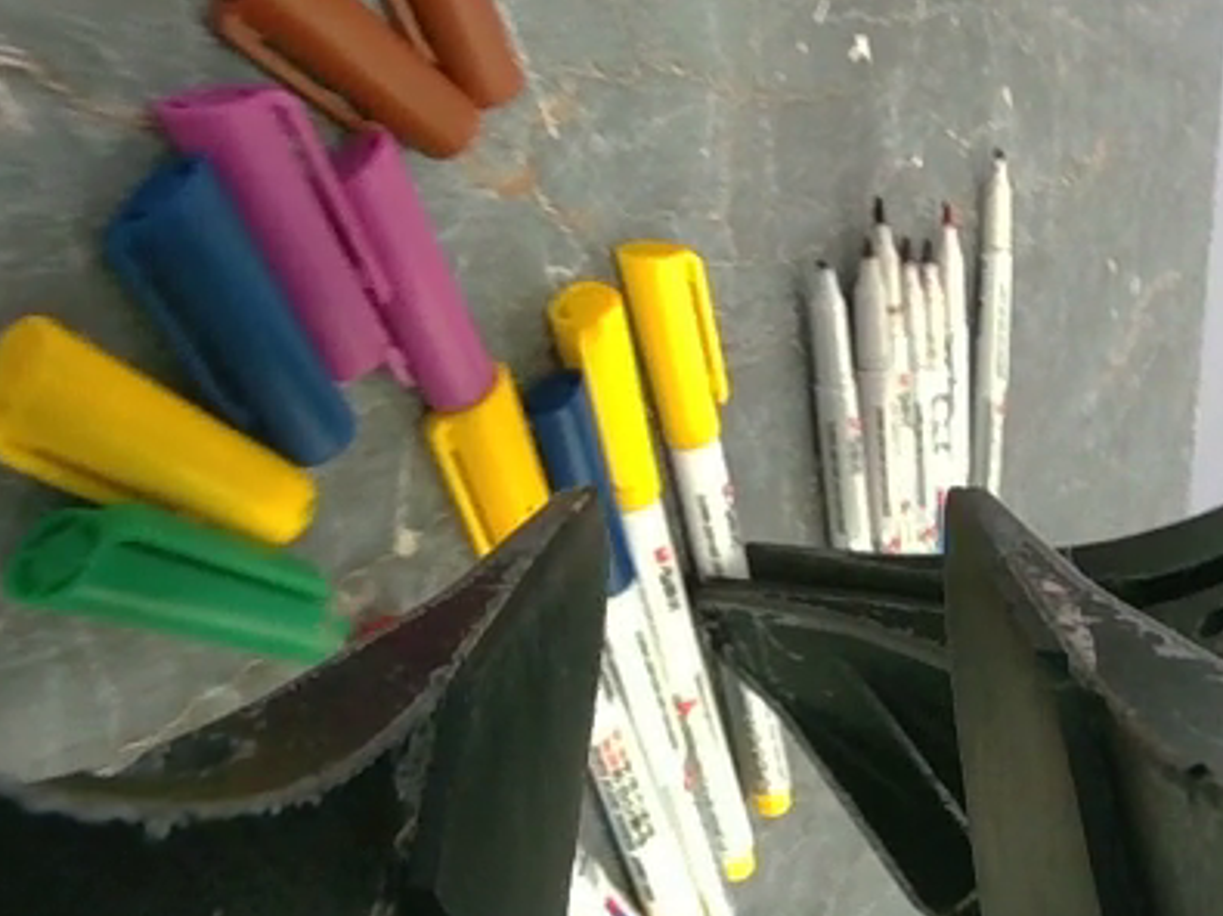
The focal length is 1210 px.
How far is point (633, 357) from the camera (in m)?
0.212
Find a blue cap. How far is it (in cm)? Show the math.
Location: (184, 249)
Edge pixels: (142, 184), (305, 462)
Size in the image = sqrt((305 - 142)^2 + (462 - 184)^2) = 322 px
Actual size: about 3.9 cm
Depth = focal length * actual size / size in the image = 1210 * 3.9 / 322 = 14.7 cm
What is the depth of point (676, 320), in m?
0.221
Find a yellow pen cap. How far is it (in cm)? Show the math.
Location: (85, 425)
Edge pixels: (117, 499), (170, 394)
Size in the image = sqrt((170 - 117)^2 + (499 - 394)^2) = 118 px
Actual size: about 1.3 cm
Depth = focal length * actual size / size in the image = 1210 * 1.3 / 118 = 13.3 cm
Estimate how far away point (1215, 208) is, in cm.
77.1
